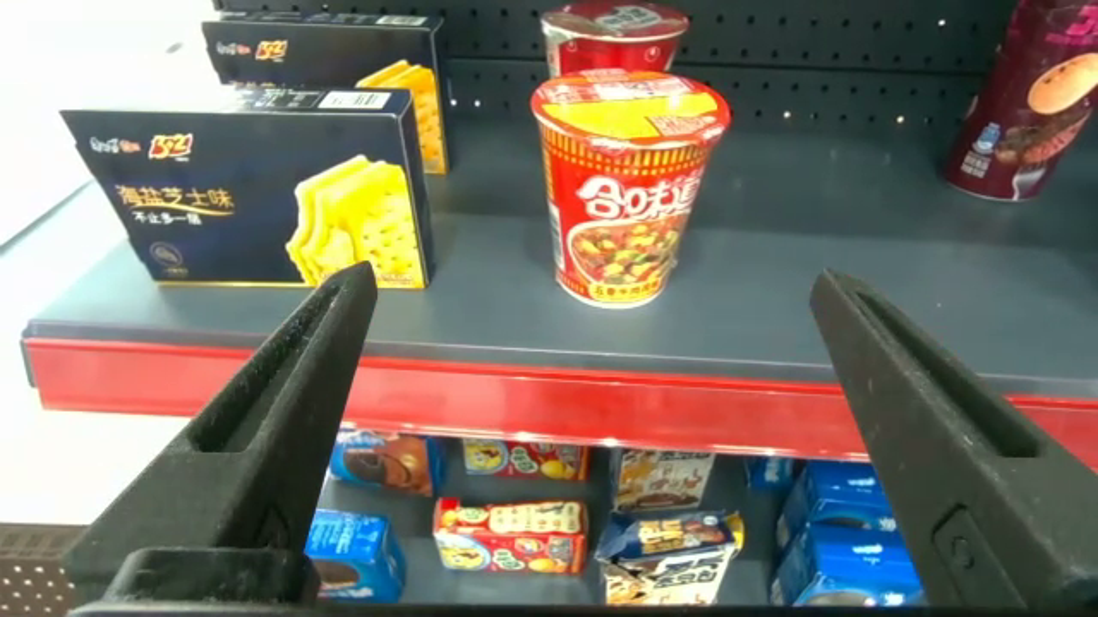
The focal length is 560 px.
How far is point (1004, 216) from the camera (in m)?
0.382
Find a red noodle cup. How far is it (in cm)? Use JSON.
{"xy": [604, 33], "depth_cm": 33.9}
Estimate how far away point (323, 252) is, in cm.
29.7
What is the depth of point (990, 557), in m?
0.074
